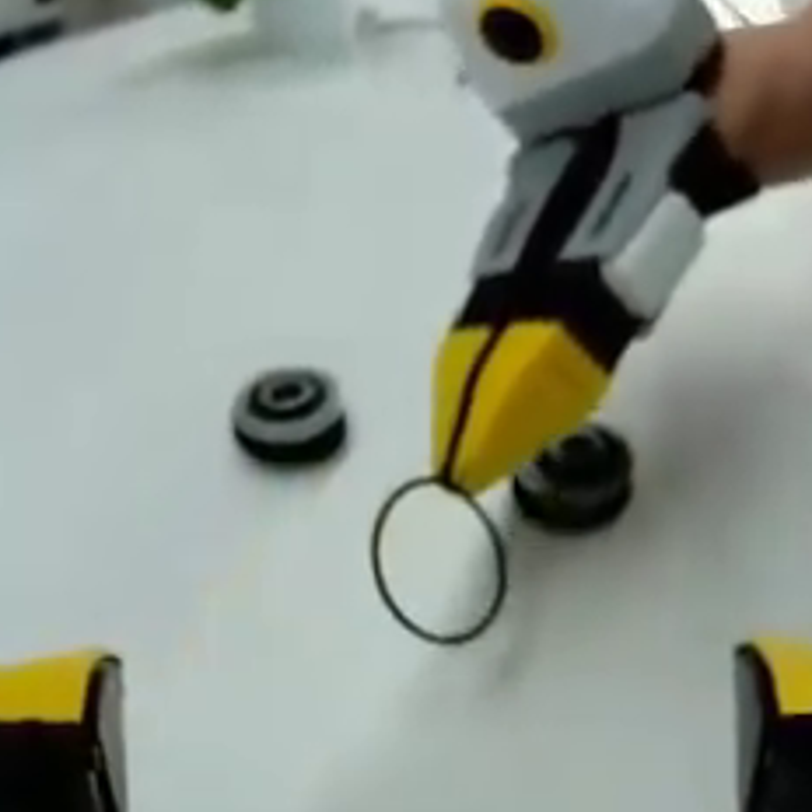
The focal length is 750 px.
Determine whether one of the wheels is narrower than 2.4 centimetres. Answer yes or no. No.
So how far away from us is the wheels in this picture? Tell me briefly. Its depth is about 26.3 centimetres.
